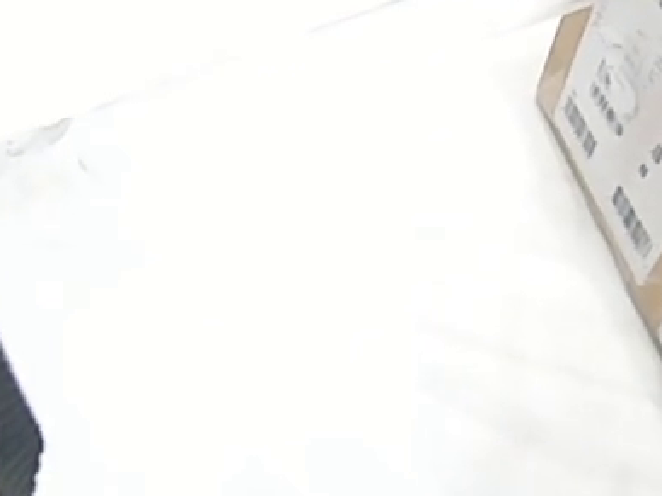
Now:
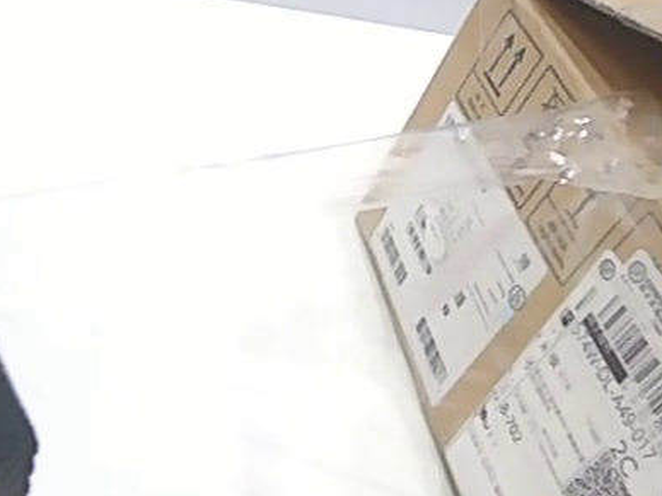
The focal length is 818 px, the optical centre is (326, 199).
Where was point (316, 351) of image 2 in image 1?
[497, 237]
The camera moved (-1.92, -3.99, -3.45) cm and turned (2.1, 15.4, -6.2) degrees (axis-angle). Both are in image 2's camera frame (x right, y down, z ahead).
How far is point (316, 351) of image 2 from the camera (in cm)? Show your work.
In image 1: (497, 237)
Lens distortion: small
Without the rotation = (497, 237) rotated by (-2.1, -15.4, 6.2) degrees = (269, 272)
Disparity in y = 272 − 351 = -79 px
Pixels from centre = 272 − 199 = 73 px
Depth = (focal length × move down − pixels from centre × move ahead) / disparity = (818 × (-3.99) − 73 × (-3.45)) / (-79) = (-3263.82 − (-251.85)) / (-79) = -3011.97 / (-79) = 38.1 cm
